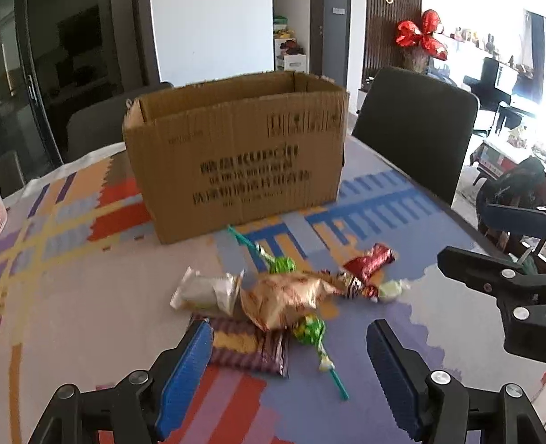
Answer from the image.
Prompt: Give the 3D distance separating the white packet near (208, 291) and the purple wafer pack near (248, 347). [m]
Response: 0.059

Prompt: Which one is closer up, the golden crinkled bag near (284, 300) or the dark chair near (417, 128)?
Response: golden crinkled bag

Prompt: If you measured straight from the pale green candy near (390, 291) to the surface at (492, 227) with a ruler, what would you get (m)?
Response: 0.114

Prompt: Please estimate how far the patterned tablecloth near (70, 289) lies from the dark chair near (417, 128). [m]
Response: 0.852

Prompt: How much distance separates the camera from the pale green candy near (390, 291) (m)?
Response: 0.233

